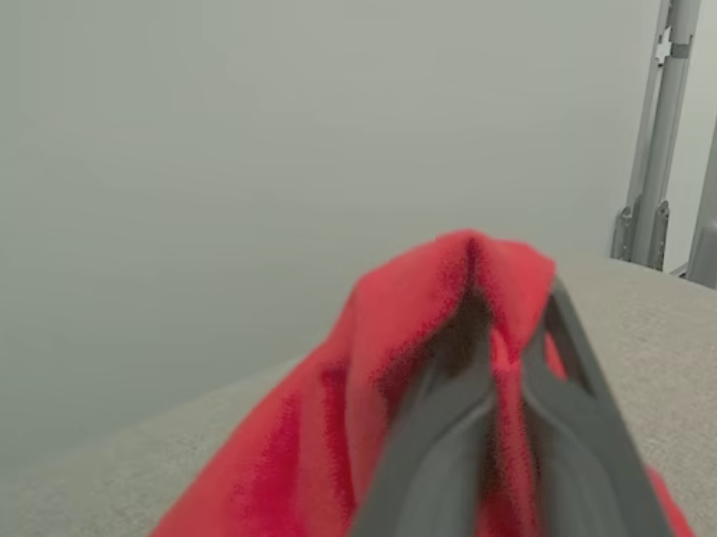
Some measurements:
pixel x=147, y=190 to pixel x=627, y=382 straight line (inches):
16
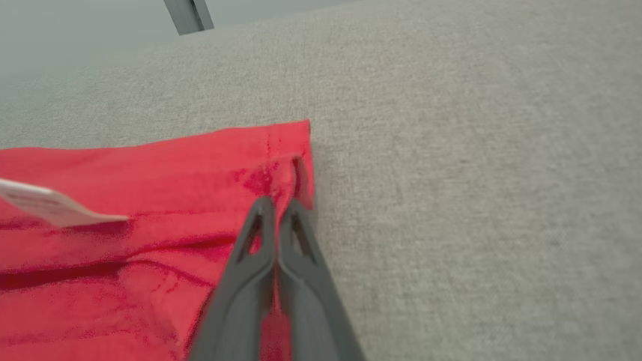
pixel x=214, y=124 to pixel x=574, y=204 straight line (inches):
6
